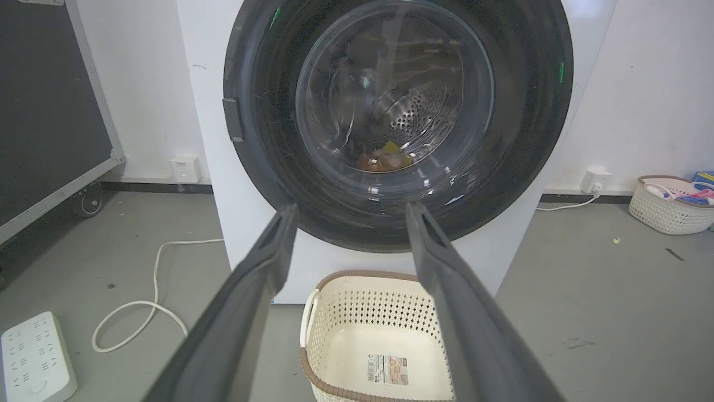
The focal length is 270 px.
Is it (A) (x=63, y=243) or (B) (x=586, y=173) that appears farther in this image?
(B) (x=586, y=173)

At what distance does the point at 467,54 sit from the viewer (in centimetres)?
40.7

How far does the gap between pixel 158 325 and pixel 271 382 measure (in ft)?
1.030

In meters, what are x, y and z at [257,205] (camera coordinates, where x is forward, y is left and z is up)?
(0.509, 0.182, -0.021)

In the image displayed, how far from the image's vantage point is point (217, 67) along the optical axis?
39.2 cm

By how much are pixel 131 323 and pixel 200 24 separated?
673mm

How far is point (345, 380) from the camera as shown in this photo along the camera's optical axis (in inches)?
21.07

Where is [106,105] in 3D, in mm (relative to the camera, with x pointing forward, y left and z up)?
(942, 896, 320)

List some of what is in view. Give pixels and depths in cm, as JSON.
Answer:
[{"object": "door", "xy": [396, 112], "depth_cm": 46.9}]

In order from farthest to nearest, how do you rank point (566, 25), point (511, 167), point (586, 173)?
1. point (586, 173)
2. point (511, 167)
3. point (566, 25)

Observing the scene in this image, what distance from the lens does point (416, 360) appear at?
0.578 meters

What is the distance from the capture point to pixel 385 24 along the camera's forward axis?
38.9cm

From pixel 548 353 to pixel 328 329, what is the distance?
19.88 inches

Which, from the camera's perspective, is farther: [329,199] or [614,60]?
[614,60]

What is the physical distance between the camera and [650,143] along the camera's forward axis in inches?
42.01

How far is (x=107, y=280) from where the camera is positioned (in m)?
0.729

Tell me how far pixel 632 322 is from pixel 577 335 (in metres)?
0.189

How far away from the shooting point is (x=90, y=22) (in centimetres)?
81.1
